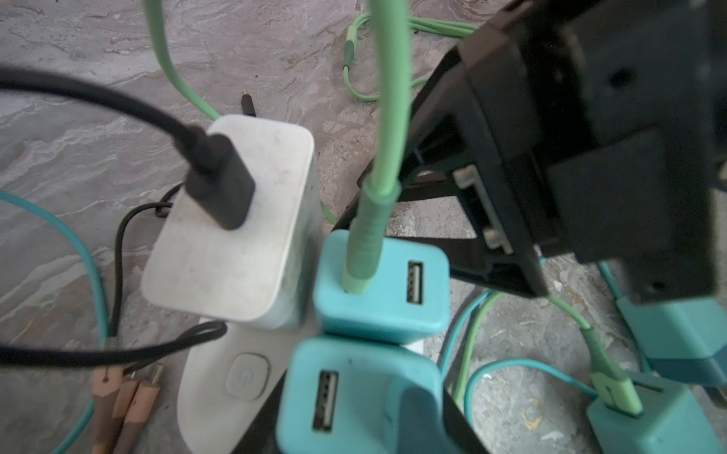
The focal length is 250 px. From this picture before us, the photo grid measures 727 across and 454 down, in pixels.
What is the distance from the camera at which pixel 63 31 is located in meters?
0.194

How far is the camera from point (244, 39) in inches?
8.42

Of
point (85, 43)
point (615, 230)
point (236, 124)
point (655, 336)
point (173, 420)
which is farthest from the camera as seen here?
point (85, 43)

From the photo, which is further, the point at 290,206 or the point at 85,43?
the point at 85,43

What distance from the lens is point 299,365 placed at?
6.4 centimetres

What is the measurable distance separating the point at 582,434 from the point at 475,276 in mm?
126

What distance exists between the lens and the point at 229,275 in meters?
0.061

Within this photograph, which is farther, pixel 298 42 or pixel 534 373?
pixel 298 42

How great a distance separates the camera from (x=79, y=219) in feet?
0.479

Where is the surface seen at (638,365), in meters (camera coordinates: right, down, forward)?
(0.170, 0.075, 0.153)

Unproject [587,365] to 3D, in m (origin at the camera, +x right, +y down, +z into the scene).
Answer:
(0.136, 0.074, 0.150)

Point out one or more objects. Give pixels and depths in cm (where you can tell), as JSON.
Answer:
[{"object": "teal plug", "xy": [354, 392]}, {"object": "white charger", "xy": [231, 243], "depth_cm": 6.4}, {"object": "socket", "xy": [212, 392]}]

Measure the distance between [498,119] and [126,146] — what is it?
21.4cm

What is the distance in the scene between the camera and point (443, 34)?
249mm

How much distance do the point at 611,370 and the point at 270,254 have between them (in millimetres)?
160

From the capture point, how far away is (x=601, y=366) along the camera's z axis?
0.121m

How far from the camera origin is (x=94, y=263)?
13.8 centimetres

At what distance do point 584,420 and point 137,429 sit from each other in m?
0.226
